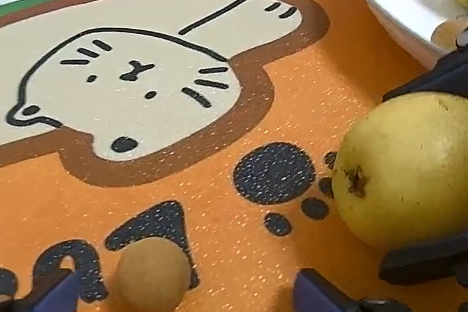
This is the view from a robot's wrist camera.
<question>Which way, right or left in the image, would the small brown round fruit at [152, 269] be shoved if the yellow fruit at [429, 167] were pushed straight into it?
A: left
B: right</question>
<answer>A</answer>
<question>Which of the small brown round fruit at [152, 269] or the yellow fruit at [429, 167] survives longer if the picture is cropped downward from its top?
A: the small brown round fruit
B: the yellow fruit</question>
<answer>A</answer>
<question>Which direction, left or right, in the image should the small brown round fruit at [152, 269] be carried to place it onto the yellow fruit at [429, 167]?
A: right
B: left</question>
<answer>A</answer>
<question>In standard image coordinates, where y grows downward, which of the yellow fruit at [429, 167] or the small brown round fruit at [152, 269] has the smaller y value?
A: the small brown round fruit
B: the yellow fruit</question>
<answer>B</answer>
